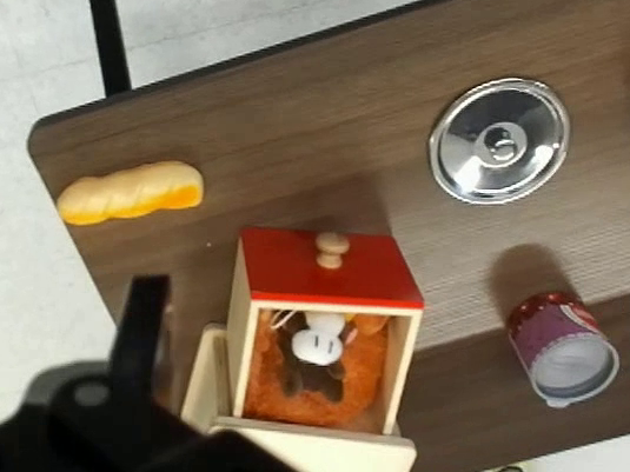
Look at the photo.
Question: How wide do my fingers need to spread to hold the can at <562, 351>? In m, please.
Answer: 0.062 m

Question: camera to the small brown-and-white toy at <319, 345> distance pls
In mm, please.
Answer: 605 mm

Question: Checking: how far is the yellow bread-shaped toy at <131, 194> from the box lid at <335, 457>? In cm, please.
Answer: 23.3 cm

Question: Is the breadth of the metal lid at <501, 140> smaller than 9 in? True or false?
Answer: true

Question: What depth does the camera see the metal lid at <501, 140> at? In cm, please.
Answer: 60.0 cm

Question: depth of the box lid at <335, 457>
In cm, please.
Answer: 60.9 cm

